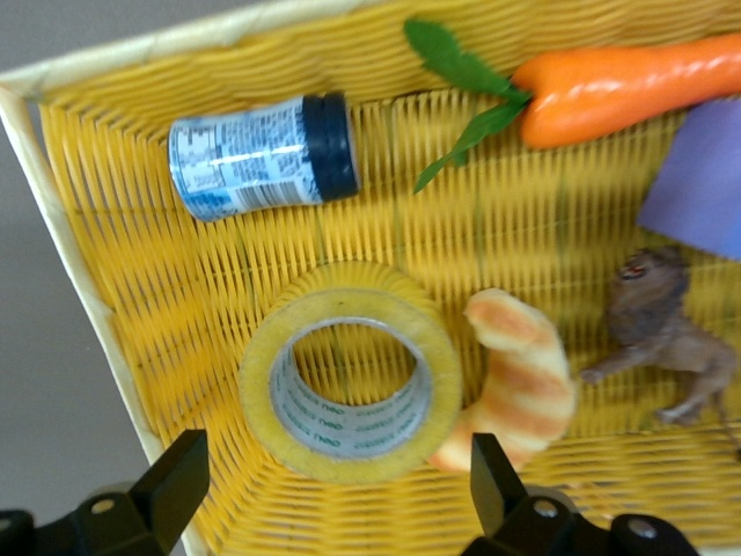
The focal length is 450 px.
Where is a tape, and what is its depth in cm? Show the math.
Position in the image: (330, 440)
Opposite edges: (240, 372), (460, 372)
Apparent size = 460 - 240 = 220 px
Physical size: about 10.8 cm
Depth = focal length * physical size / apparent size = 450 * 10.8 / 220 = 22.1 cm
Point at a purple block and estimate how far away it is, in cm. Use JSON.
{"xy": [692, 203], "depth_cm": 19.7}
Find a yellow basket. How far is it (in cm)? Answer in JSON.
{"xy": [536, 225], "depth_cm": 24.2}
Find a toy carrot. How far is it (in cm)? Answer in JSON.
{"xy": [587, 93], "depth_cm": 18.7}
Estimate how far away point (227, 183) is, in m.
0.195
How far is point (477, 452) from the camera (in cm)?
13.6
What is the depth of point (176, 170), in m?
0.192
